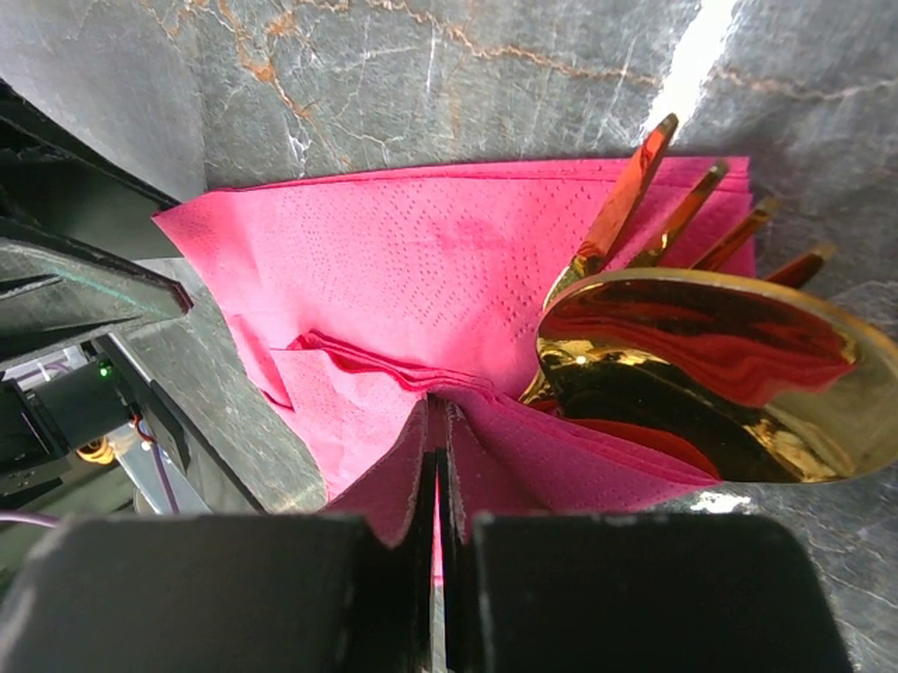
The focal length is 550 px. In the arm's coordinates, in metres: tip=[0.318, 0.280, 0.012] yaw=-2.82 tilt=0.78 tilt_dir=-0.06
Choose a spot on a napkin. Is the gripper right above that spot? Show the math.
Napkin: pixel (385, 288)
Where the gripper would land: (439, 414)
Gap right in the image ≈ -0.018 m
Gap up in the image ≈ 0.032 m
Image right, in the arm's axes = (cos(yaw), sin(yaw)) = (cos(-2.82), sin(-2.82)) = (-0.949, -0.316)
Image up, in the arm's axes = (-sin(yaw), cos(yaw)) = (0.316, -0.949)
Move = gap right · image right + gap up · image up = -0.018 · (-0.949, -0.316) + 0.032 · (0.316, -0.949) = (0.027, -0.025) m
New position = tip + move = (0.318, 0.280) + (0.027, -0.025) = (0.345, 0.255) m
Distance to move = √(0.027² + (-0.025)²) = 0.037 m
Lined up (within 0.02 m)? 0.037 ≥ 0.02, so no
